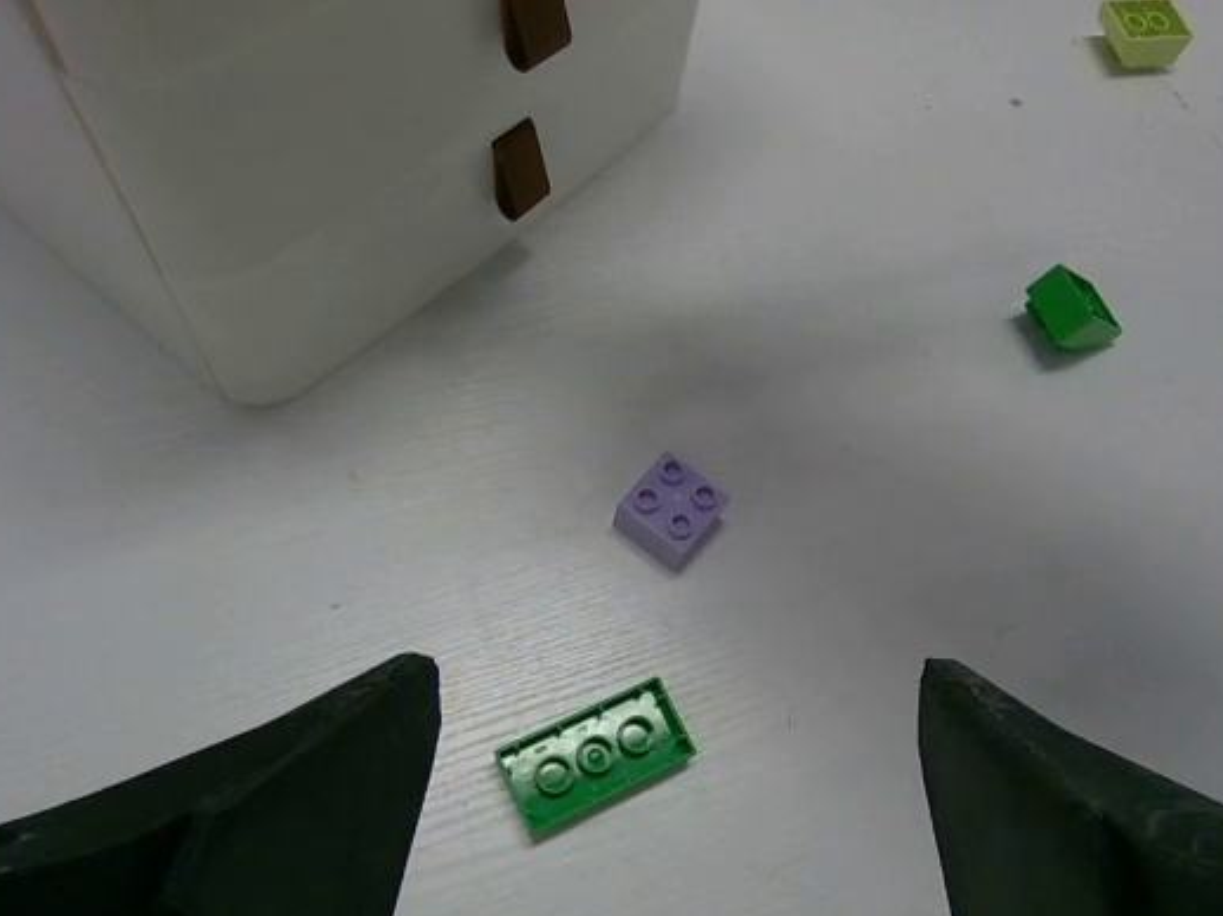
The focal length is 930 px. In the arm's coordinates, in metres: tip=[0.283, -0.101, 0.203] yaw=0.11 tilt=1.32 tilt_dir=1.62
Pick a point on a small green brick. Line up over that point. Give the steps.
Small green brick: at (607, 751)
Going straight down, the gripper lands at: (573, 843)
Error right in the image ≈ 0.009 m
Error up in the image ≈ 0.031 m
Image right, in the arm's axes = (cos(yaw), sin(yaw)) = (cos(0.11), sin(0.11)) = (0.994, 0.110)
Image up, in the arm's axes = (-sin(yaw), cos(yaw)) = (-0.110, 0.994)
Move = error right × image right + error up × image up = 0.009 × (0.994, 0.110) + 0.031 × (-0.110, 0.994) = (0.006, 0.032) m
New position = tip + move = (0.283, -0.101) + (0.006, 0.032) = (0.289, -0.069) m
Length of the move = √(0.006² + 0.032²) = 0.033 m
Lined up already (within 0.02 m)? 0.033 ≥ 0.02, so no
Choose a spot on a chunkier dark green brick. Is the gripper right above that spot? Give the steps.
Chunkier dark green brick: at (1080, 322)
Going straight down, the gripper lands at: (573, 843)
Error right in the image ≈ 0.211 m
Error up in the image ≈ 0.230 m
Image right, in the arm's axes = (cos(yaw), sin(yaw)) = (cos(0.11), sin(0.11)) = (0.994, 0.110)
Image up, in the arm's axes = (-sin(yaw), cos(yaw)) = (-0.110, 0.994)
Move = error right × image right + error up × image up = 0.211 × (0.994, 0.110) + 0.230 × (-0.110, 0.994) = (0.184, 0.252) m
New position = tip + move = (0.283, -0.101) + (0.184, 0.252) = (0.467, 0.151) m
Length of the move = √(0.184² + 0.252²) = 0.312 m
Lined up (within 0.02 m)? 0.312 ≥ 0.02, so no
